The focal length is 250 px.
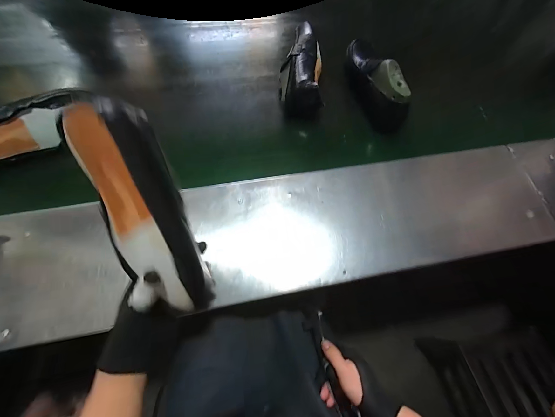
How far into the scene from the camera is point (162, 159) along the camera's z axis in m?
0.306

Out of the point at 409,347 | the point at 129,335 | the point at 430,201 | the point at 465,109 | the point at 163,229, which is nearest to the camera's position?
the point at 163,229

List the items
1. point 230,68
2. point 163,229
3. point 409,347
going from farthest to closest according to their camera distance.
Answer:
point 409,347
point 230,68
point 163,229

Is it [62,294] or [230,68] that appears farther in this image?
[230,68]

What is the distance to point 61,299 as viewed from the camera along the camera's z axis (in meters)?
0.381

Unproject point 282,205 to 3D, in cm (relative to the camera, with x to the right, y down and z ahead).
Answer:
(1.0, -0.5, 48.5)

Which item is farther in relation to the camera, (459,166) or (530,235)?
(459,166)

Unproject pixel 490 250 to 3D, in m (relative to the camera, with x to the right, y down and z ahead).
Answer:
(0.578, 0.115, 0.667)

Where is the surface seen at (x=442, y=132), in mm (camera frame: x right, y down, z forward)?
(679, -310, 1012)

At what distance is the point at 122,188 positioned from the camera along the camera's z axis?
26.4 cm

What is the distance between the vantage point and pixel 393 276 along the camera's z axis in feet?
3.652

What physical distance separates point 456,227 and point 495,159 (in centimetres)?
22.5

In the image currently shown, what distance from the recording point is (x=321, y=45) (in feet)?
4.355

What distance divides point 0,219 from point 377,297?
1249mm

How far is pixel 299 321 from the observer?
488 millimetres

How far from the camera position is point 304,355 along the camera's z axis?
455 mm

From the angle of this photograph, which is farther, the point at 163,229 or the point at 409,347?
the point at 409,347

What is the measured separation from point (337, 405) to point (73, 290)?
1.530 ft

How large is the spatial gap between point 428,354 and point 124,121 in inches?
50.59

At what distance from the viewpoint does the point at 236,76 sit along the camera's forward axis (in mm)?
660

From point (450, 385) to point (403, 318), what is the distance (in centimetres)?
26.5

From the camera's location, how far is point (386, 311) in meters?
1.122

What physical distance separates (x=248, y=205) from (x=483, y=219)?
0.637 metres
